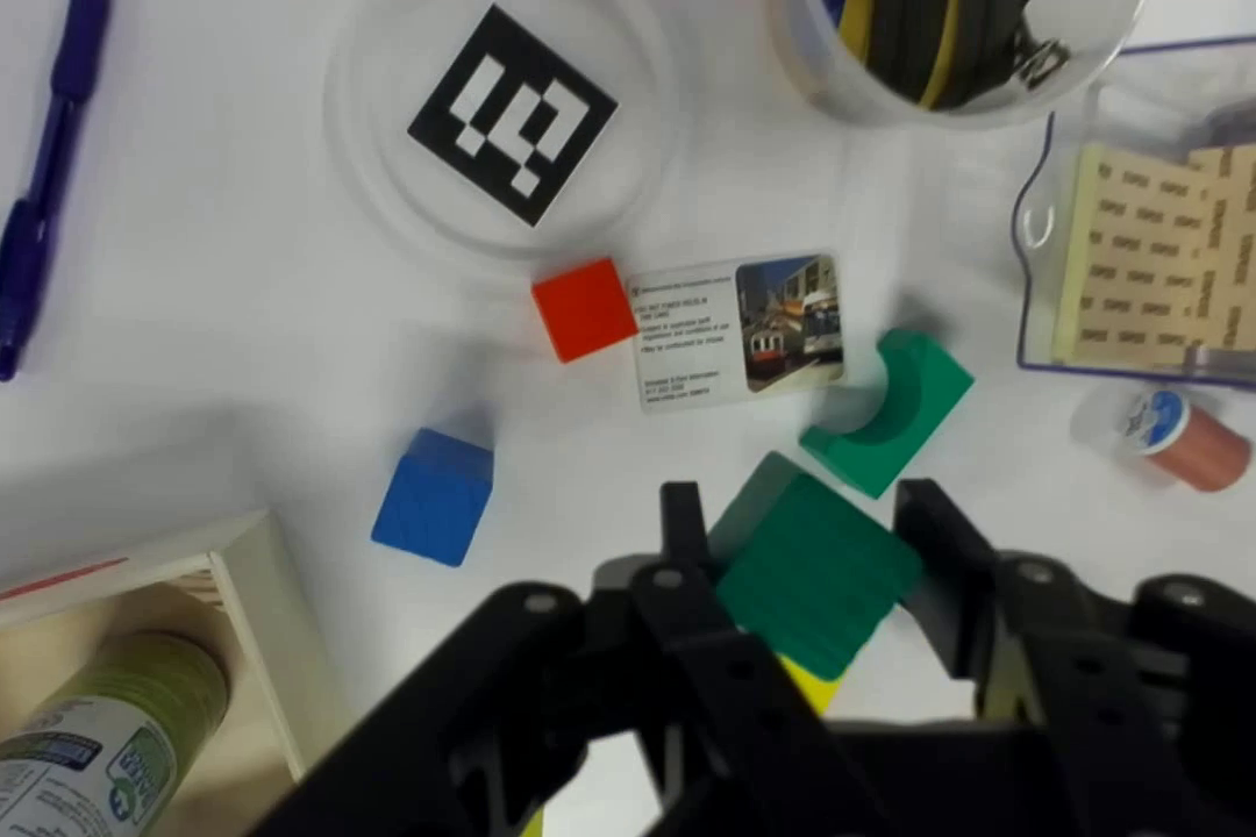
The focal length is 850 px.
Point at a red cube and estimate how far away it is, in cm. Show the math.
Pixel: (583, 309)
Edges: (545, 326), (626, 292)
Span in the image = √((626 − 545)² + (326 − 292)²) = 88 px
Physical span ≈ 3.1 cm
Distance from the camera = focal length × physical span / span in the image = 850 × 3.1 / 88 = 29.9 cm
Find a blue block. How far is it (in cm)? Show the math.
Pixel: (435, 498)
Edges: (392, 479), (480, 515)
Span in the image = √((480 − 392)² + (515 − 479)²) = 95 px
Physical span ≈ 2.9 cm
Distance from the camera = focal length × physical span / span in the image = 850 × 2.9 / 95 = 25.9 cm
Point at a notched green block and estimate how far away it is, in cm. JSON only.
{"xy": [892, 413], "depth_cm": 34.4}
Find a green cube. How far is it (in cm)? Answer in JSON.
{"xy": [816, 571], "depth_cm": 15.0}
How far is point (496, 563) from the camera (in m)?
0.34
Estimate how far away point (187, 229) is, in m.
0.30
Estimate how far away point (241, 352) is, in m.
0.31
